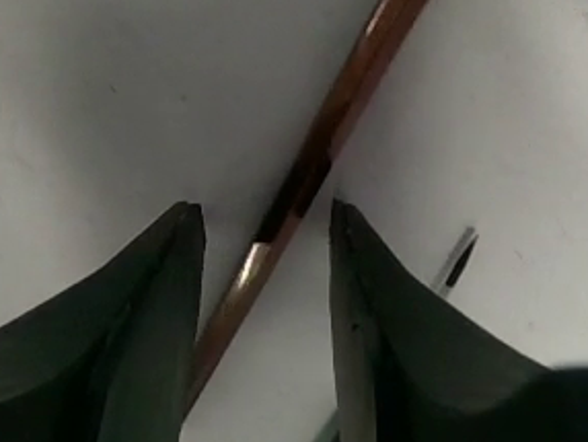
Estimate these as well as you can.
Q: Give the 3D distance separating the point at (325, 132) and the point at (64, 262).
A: 6.3 cm
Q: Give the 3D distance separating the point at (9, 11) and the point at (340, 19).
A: 5.3 cm
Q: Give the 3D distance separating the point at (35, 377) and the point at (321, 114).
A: 7.2 cm
